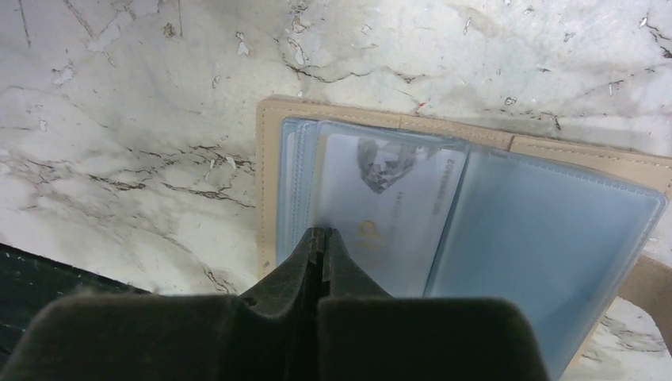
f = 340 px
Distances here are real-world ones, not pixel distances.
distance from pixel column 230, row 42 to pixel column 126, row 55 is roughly 5 centimeters
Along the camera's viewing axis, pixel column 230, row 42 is 13 centimeters out.
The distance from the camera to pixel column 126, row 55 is 14 centimeters.
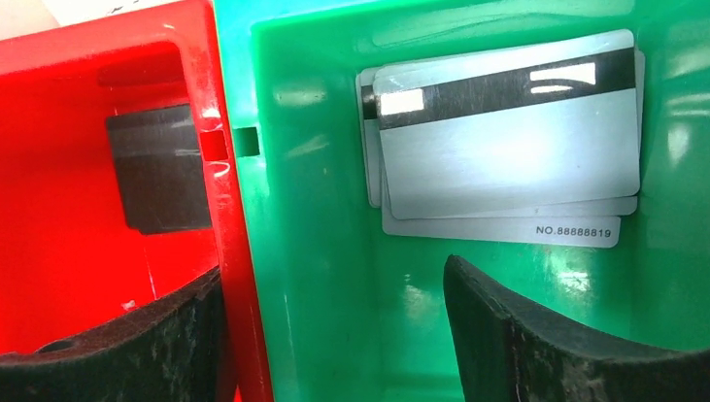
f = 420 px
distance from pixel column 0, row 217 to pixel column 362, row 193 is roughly 14 centimeters
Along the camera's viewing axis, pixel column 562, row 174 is 15 centimeters out.
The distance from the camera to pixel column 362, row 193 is 17 centimeters.
